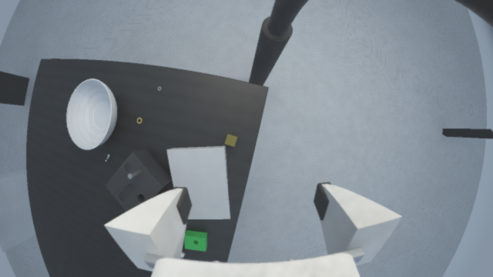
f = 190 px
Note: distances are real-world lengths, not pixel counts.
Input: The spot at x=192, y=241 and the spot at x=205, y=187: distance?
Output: 168 millimeters
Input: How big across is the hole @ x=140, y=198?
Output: 22 millimeters
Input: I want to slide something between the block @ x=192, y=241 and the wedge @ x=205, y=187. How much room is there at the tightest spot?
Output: 38 millimeters
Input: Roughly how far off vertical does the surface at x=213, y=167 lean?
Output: 77 degrees
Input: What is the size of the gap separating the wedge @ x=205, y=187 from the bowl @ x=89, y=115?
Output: 169 millimeters
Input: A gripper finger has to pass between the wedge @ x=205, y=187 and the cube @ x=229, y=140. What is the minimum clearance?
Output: 6 millimeters
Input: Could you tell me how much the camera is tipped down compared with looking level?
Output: 87 degrees
